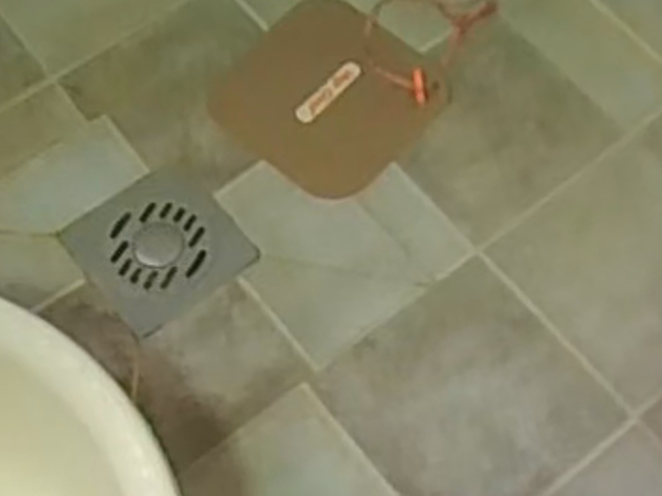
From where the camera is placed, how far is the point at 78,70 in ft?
2.798

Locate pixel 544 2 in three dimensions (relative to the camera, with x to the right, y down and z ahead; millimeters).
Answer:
(167, -192, 882)

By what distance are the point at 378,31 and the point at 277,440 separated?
324mm

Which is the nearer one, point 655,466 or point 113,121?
point 655,466

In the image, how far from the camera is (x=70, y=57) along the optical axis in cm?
85.8

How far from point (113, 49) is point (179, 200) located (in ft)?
0.461

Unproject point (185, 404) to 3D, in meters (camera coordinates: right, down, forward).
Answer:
(-0.093, 0.100, 0.735)

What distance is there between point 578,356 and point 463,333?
0.076 meters

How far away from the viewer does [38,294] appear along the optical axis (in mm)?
767

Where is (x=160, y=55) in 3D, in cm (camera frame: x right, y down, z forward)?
(-12.8, -14.5, 85.5)

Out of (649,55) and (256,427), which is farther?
(649,55)

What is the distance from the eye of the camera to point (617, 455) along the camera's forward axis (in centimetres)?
71.3

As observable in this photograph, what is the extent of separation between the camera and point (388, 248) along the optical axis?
782 mm

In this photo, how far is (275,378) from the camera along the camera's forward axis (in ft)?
2.431

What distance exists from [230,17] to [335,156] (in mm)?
148

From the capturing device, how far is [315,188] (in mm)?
802

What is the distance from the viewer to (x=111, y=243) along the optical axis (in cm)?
79.0

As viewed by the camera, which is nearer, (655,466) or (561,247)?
(655,466)

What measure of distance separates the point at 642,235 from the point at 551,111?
113 millimetres

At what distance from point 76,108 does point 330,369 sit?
0.276 meters

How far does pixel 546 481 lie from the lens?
0.711 meters
